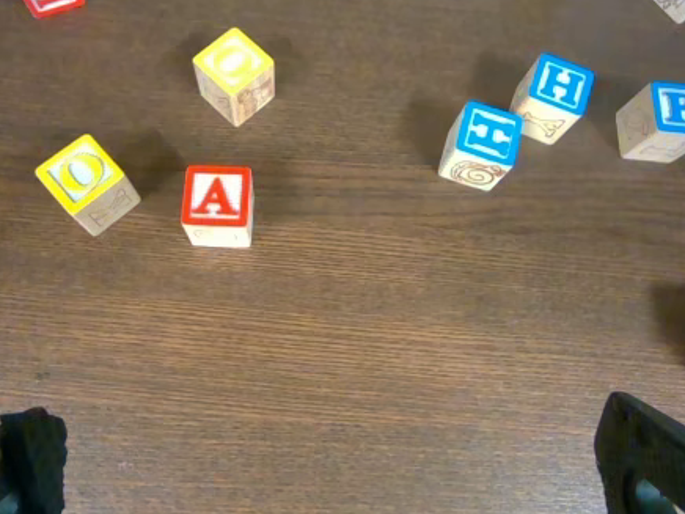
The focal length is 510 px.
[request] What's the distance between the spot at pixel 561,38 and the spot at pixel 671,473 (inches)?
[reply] 12.2 in.
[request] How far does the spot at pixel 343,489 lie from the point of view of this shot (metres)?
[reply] 0.231 m.
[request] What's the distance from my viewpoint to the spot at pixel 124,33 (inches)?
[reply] 11.4 in.
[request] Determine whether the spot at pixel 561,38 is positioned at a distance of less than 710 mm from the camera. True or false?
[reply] True.
